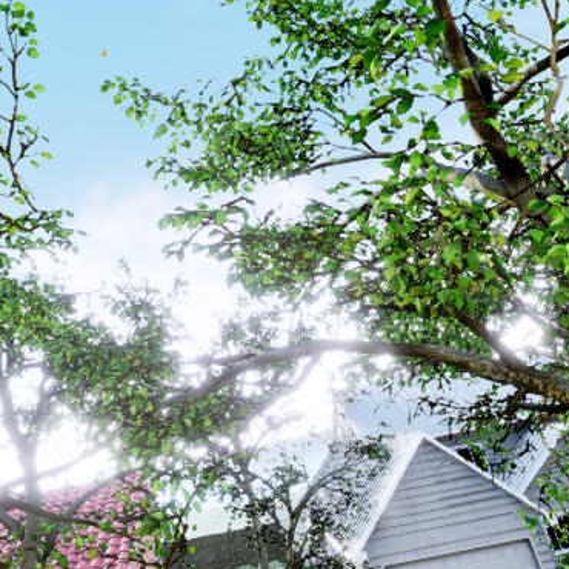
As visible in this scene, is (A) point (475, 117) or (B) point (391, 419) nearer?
(A) point (475, 117)

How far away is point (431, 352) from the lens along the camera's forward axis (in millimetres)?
7053

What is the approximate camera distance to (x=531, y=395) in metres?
29.7

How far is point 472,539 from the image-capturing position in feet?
61.9

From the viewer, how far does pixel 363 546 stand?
18170 millimetres

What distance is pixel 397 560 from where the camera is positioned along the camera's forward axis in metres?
18.4

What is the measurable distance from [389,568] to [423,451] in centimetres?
390

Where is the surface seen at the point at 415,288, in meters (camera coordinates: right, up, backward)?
(1.10, 0.01, -4.51)

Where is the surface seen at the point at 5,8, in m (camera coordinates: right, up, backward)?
(-2.85, 2.82, -4.36)

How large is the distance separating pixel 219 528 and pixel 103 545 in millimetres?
63214

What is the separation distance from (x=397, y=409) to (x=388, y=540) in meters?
11.6

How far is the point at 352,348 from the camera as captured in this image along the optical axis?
7478 millimetres

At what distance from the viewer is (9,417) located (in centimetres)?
1521

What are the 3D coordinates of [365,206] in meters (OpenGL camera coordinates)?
(1.82, 1.92, -11.80)

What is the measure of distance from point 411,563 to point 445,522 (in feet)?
5.83

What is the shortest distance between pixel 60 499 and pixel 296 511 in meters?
12.9

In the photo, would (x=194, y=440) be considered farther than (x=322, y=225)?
Yes

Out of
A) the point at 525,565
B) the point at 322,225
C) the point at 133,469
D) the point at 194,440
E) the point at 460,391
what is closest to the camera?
the point at 322,225

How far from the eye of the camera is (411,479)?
19.2 m

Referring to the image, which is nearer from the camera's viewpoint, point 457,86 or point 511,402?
point 457,86

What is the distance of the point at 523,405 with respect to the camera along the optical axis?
7.29 m

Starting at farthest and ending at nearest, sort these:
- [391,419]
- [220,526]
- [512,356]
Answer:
[220,526] → [391,419] → [512,356]

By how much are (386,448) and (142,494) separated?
1300 centimetres
